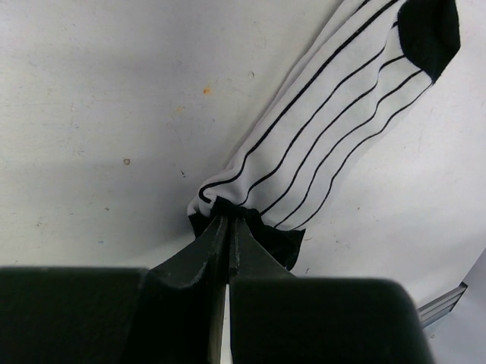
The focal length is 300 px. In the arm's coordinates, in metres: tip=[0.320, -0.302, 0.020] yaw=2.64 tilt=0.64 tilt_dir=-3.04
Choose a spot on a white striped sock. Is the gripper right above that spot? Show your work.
White striped sock: pixel (334, 129)
Spot straight below the gripper: (220, 208)
Error right in the image ≈ 0.068 m
Error up in the image ≈ 0.034 m
Image right, in the arm's axes = (cos(yaw), sin(yaw)) = (cos(2.64), sin(2.64)) = (-0.877, 0.481)
Image up, in the arm's axes = (-sin(yaw), cos(yaw)) = (-0.481, -0.877)
Move = error right × image right + error up × image up = 0.068 × (-0.877, 0.481) + 0.034 × (-0.481, -0.877) = (-0.076, 0.003) m
Goal = tip + move = (0.320, -0.302) + (-0.076, 0.003) = (0.244, -0.299) m
Length of the move = √((-0.076)² + 0.003²) = 0.076 m
Lined up (within 0.02 m)? 0.076 ≥ 0.02, so no
